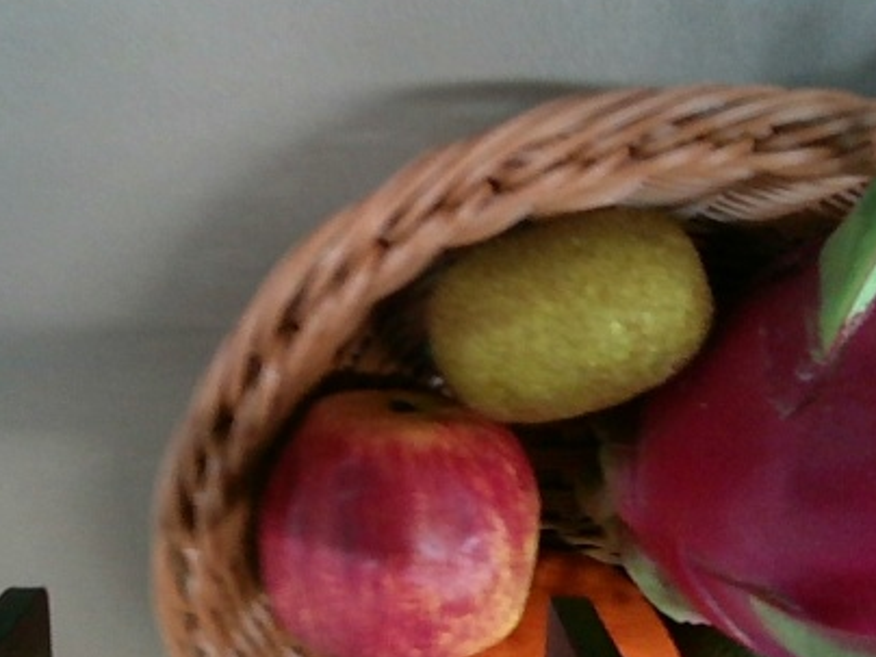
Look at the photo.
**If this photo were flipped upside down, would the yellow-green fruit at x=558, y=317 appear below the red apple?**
Yes

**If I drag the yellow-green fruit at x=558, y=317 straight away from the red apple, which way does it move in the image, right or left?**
Right

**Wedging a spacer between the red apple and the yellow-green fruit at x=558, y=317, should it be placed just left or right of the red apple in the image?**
Right

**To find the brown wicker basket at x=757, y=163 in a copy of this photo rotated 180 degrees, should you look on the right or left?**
Left

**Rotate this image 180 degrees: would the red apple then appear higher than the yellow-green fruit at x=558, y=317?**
Yes

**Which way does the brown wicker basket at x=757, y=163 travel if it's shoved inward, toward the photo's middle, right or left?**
Left

